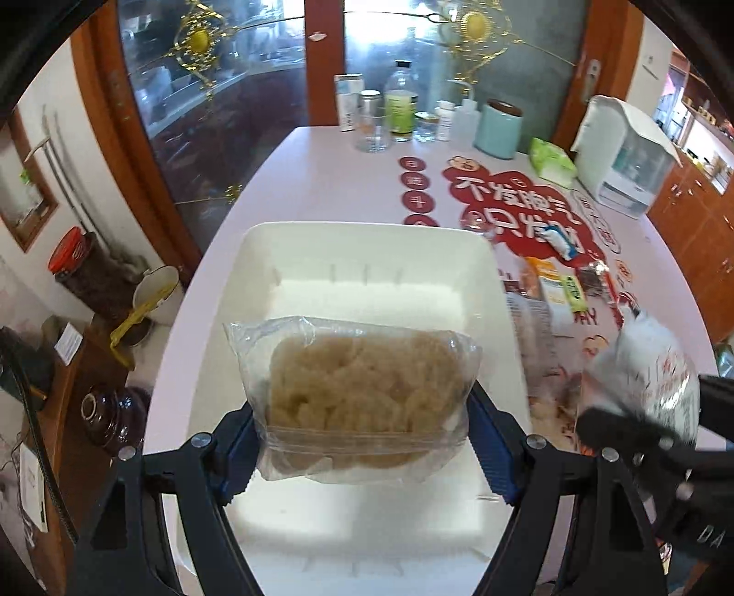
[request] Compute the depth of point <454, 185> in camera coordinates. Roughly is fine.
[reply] 18 in
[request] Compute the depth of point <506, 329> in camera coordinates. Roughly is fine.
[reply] 8 in
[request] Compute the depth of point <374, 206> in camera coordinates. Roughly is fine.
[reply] 16 in
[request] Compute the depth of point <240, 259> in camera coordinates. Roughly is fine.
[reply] 10 in
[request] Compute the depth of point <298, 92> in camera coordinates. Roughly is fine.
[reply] 22 in
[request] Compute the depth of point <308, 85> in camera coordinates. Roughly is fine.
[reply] 20 in
